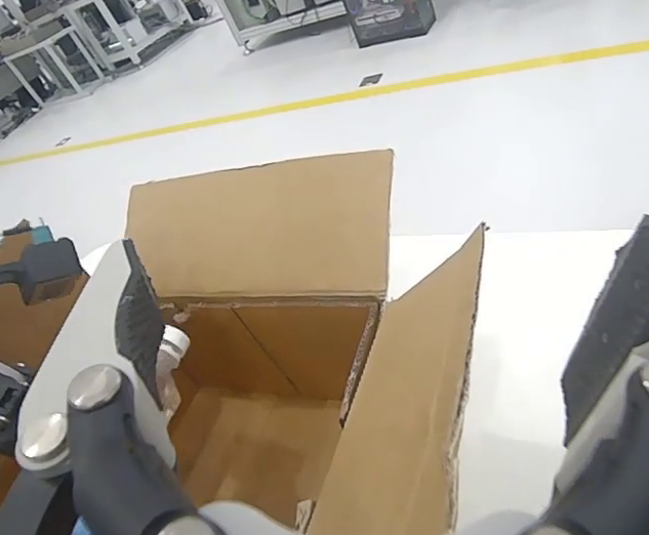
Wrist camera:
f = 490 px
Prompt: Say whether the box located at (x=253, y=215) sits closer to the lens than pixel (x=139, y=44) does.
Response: yes

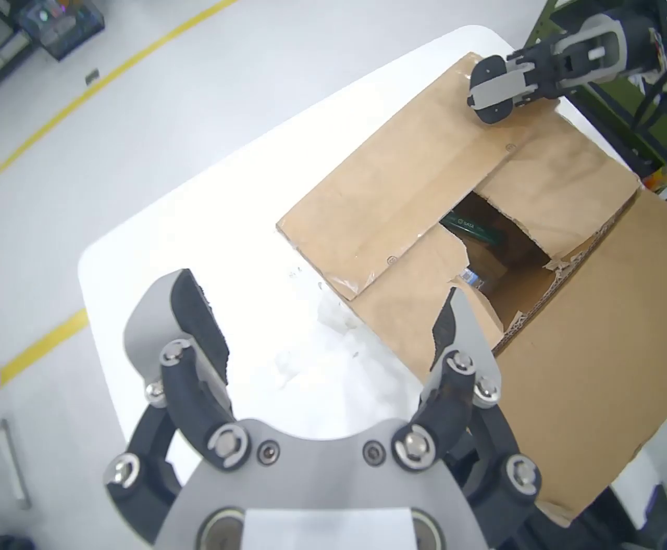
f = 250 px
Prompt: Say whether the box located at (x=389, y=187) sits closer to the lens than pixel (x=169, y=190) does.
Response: yes

